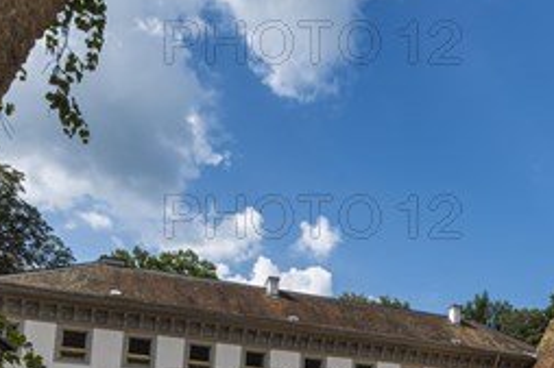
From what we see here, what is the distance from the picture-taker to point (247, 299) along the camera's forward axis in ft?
104

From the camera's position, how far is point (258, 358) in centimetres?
2965

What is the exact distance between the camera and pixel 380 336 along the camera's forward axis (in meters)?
30.6

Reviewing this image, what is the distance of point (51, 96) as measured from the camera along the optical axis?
21.0ft

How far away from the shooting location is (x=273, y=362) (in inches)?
1166

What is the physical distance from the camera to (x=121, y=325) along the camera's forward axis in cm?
2817

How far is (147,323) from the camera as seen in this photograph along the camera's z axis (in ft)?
93.2

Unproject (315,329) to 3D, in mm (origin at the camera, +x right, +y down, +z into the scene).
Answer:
(1518, 5760, 30007)

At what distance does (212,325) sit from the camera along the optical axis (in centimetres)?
2917

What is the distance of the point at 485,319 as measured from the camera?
55.6 meters
